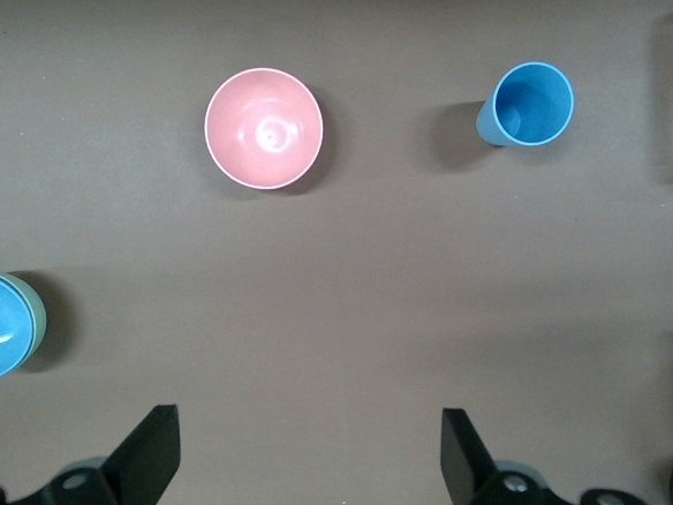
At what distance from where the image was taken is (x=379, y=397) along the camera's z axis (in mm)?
595

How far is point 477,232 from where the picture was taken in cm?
56.7

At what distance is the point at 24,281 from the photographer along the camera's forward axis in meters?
0.59

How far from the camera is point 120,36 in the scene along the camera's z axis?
0.55 m

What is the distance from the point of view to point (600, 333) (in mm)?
577

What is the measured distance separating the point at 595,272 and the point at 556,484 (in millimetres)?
298

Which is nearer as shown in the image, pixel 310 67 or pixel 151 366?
pixel 310 67

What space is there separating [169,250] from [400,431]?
39.0 cm

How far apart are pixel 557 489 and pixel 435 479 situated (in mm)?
170

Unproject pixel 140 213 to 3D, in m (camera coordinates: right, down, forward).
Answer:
(-0.253, -0.050, 0.577)

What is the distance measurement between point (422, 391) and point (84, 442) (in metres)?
0.47

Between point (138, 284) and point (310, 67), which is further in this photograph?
point (138, 284)

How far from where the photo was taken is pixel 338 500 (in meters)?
0.61

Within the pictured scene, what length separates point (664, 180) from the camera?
0.55m

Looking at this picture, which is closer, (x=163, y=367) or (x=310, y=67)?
(x=310, y=67)

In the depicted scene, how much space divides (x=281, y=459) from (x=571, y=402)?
399 mm

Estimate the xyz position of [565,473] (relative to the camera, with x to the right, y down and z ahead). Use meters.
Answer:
(0.314, 0.303, 0.600)

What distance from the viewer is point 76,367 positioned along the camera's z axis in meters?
0.60

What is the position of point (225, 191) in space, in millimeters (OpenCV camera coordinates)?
(-141, -77, 571)

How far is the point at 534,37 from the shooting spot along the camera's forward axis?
1.771ft

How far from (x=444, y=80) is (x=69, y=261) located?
1.752 feet
